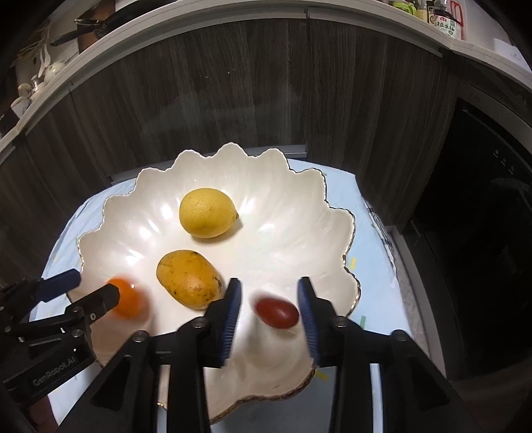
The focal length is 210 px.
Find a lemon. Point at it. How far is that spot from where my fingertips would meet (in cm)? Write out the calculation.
Where the fingertips would meet: at (270, 286), depth: about 12.9 cm
Lemon: at (207, 213), depth: about 19.6 cm
Forward = object depth - fingertip depth = 19.6 - 12.9 = 6.7 cm
Right of the fingertips: about -6.1 cm
Down from the fingertips: about -5.3 cm
Total distance = sqrt(forward^2 + right^2 + down^2) = sqrt(6.7^2 + (-6.1)^2 + (-5.3)^2) = 10.5 cm
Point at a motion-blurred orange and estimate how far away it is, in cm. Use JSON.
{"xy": [128, 301], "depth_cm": 14.9}
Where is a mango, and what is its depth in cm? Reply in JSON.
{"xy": [188, 279], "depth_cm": 16.1}
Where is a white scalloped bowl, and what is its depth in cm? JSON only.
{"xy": [293, 219], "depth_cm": 21.4}
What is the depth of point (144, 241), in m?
0.228
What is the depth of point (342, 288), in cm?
12.9
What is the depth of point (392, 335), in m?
0.061
